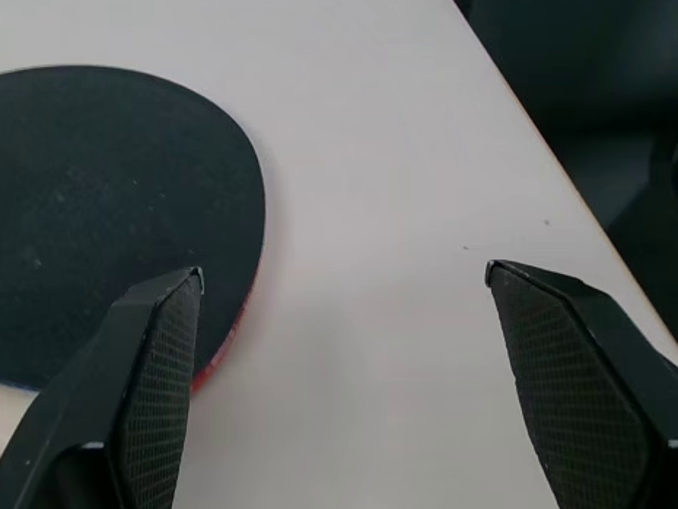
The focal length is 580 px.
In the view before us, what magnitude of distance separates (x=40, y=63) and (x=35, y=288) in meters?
0.140

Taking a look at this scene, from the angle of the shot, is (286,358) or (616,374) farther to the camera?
(286,358)

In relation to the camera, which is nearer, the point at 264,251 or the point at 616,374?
the point at 616,374

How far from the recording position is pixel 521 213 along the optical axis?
22.5 centimetres

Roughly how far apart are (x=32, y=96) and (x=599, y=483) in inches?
9.76

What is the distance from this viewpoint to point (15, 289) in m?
0.177

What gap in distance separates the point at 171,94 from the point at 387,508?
184 mm

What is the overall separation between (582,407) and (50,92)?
24.0cm

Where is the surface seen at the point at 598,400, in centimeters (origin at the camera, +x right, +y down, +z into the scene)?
(3.1, 1.8, 7.3)

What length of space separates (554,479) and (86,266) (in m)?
0.154

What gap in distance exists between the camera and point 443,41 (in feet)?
1.004

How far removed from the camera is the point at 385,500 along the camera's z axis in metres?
0.144

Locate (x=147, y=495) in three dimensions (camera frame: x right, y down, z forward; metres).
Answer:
(-0.023, 0.030, 0.070)

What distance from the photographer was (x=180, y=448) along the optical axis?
86 millimetres

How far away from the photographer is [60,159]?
0.697 ft

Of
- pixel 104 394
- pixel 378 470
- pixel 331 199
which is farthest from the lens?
pixel 331 199

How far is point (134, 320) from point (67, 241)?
134 millimetres

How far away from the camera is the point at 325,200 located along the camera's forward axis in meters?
0.217

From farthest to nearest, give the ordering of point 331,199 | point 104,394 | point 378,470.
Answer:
point 331,199 → point 378,470 → point 104,394

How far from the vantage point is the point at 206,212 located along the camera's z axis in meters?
0.204

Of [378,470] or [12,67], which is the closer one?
[378,470]

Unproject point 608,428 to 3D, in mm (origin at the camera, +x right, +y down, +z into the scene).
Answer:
(31, 20, 71)

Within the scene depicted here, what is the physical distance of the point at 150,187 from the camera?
0.208 metres
